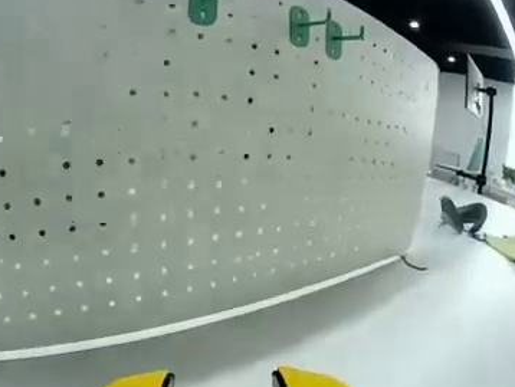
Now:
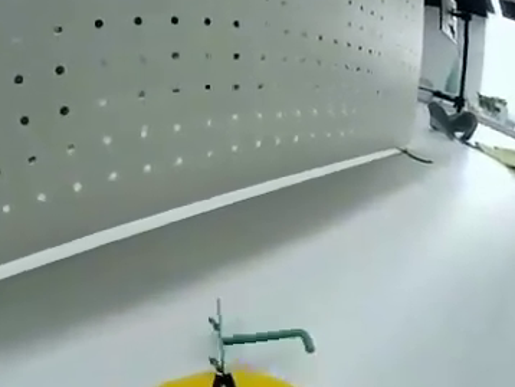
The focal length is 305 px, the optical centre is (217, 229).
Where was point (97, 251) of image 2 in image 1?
[116, 328]
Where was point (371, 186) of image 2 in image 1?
[357, 295]
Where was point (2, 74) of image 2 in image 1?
[56, 192]
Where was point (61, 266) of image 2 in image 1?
[87, 335]
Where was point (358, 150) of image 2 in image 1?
[355, 258]
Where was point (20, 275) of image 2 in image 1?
[55, 334]
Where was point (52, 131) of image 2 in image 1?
[92, 240]
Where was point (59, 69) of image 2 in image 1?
[101, 194]
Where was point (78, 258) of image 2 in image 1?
[101, 331]
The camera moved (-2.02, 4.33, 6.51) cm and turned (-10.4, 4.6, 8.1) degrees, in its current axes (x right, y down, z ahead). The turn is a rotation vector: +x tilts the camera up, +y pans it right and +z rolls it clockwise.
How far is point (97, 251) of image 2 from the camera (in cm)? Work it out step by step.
In image 1: (116, 328)
Lens distortion: too large to triangulate
Depth by eye ≈ 21.0 cm
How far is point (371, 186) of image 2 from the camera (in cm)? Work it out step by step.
In image 1: (357, 295)
Lens distortion: too large to triangulate
Depth by eye ≈ 31.5 cm
